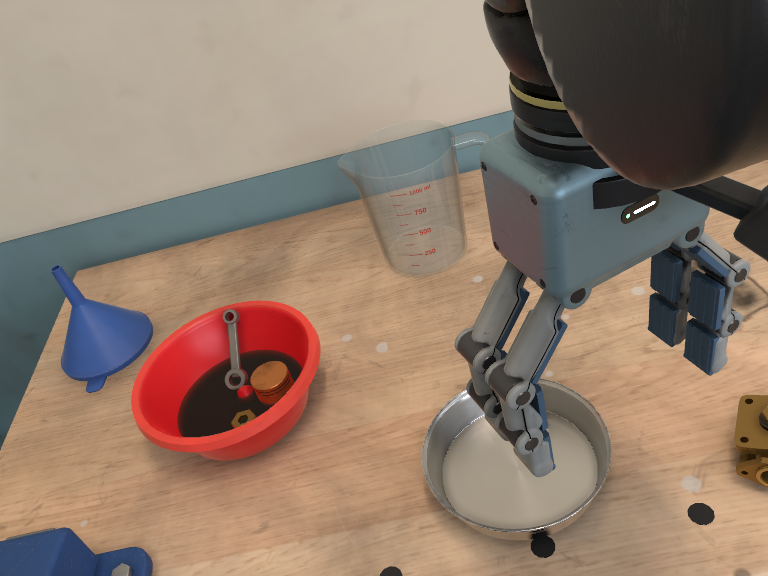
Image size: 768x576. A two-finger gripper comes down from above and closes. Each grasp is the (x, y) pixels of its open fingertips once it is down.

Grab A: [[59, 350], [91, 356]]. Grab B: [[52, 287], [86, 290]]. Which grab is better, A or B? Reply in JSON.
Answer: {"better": "B", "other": "slips"}

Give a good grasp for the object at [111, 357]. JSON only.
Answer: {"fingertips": [[45, 305], [95, 279]]}

